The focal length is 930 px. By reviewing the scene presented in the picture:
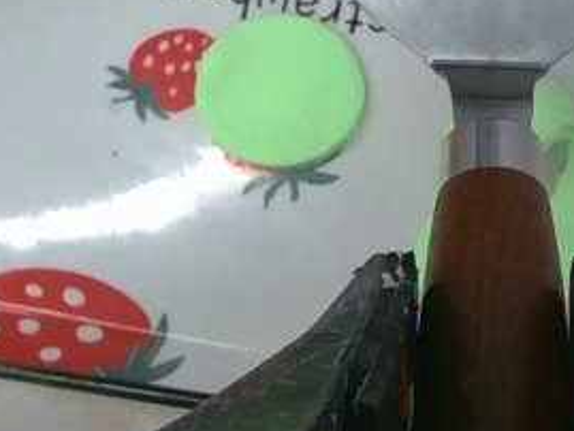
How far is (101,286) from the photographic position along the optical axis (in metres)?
0.386

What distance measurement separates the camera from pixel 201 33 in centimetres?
38.6

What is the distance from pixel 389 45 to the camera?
1.240 feet

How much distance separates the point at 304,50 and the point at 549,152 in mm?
107

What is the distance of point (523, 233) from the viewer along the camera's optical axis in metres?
0.143

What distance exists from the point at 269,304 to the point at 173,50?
0.355ft

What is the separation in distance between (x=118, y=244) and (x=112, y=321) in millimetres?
29

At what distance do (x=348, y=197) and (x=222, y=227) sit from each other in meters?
0.050

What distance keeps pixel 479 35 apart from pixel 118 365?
23.6 cm

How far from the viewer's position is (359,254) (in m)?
0.377

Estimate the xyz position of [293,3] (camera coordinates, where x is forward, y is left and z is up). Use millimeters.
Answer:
(382, -3, 87)

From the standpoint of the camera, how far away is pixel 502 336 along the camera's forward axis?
12.9 centimetres

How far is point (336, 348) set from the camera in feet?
0.342

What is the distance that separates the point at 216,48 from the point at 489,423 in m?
0.281

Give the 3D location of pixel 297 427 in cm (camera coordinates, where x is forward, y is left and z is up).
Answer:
(8.2, -0.1, -1.8)

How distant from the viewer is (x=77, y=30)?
0.390m

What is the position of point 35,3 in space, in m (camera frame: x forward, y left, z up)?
(0.392, 0.096, 0.084)

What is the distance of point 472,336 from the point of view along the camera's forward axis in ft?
0.429
